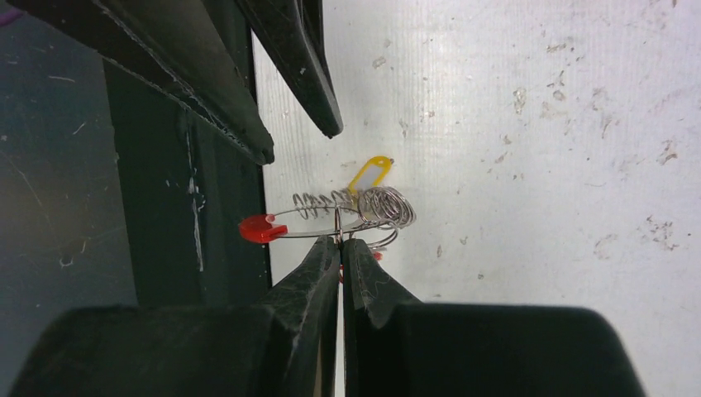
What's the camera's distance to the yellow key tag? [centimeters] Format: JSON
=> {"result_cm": 31.9}
